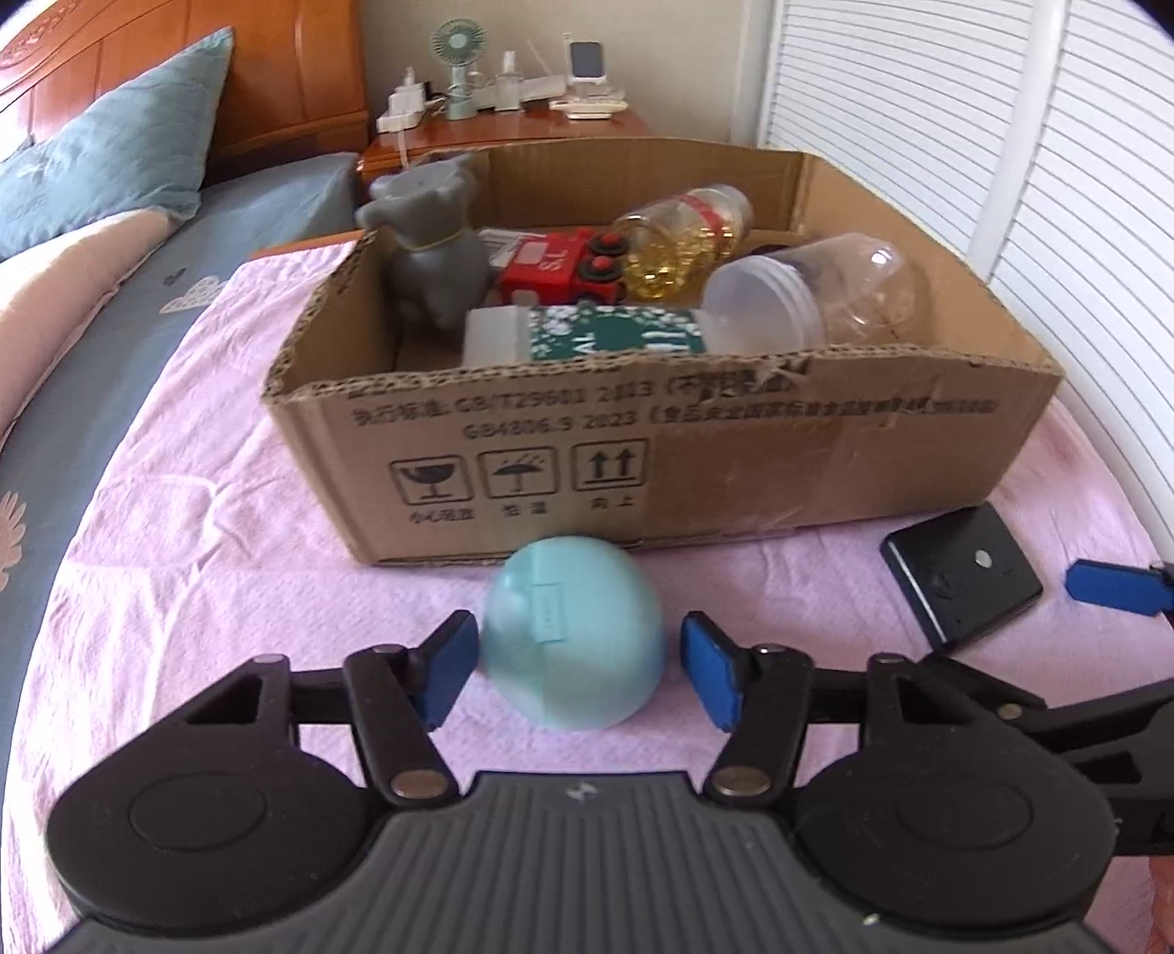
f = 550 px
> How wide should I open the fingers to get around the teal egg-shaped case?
Approximately 49 mm
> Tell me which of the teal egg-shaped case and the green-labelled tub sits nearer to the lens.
The teal egg-shaped case
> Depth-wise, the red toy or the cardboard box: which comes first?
The cardboard box
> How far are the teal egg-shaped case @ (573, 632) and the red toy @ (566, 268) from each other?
Approximately 148 mm
